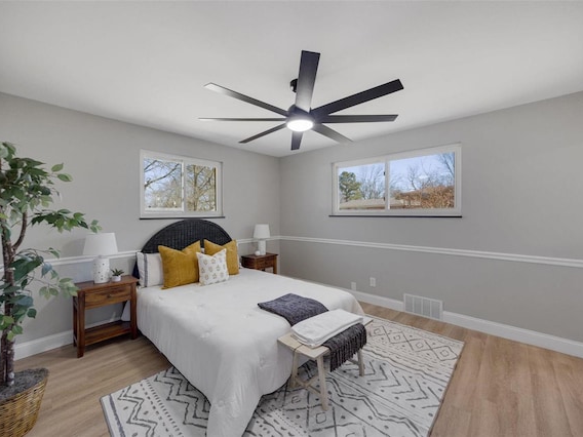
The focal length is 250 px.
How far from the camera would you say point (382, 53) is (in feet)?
6.09

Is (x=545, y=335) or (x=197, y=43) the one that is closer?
(x=197, y=43)

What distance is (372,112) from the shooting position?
113 inches

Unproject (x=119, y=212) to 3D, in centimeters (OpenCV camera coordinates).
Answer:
(-210, -7, 309)

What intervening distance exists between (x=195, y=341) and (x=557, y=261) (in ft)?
11.6

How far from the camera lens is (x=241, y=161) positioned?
4516mm

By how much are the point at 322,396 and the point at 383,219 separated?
2.64m

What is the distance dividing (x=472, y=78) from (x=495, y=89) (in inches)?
16.2

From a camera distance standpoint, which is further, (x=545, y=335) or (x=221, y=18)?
(x=545, y=335)

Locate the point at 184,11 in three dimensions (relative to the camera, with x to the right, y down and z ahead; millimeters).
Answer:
(-623, -1200, 1472)

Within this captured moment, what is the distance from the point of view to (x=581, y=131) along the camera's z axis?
97.3 inches

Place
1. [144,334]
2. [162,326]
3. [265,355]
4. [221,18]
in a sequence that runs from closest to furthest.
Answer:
[221,18]
[265,355]
[162,326]
[144,334]

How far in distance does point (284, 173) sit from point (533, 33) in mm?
3880

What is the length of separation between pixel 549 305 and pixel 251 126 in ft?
12.8

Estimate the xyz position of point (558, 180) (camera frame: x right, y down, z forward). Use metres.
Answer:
(2.70, -0.39, 2.58)

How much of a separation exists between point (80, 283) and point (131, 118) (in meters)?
1.95

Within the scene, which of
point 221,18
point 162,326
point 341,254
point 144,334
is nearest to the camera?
point 221,18

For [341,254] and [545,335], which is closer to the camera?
[545,335]

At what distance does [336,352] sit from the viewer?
1.82m

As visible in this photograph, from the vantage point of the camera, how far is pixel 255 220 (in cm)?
474

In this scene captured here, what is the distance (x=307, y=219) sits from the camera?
4.76m

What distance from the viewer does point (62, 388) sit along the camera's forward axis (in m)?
2.04

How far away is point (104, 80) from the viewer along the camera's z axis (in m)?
2.19
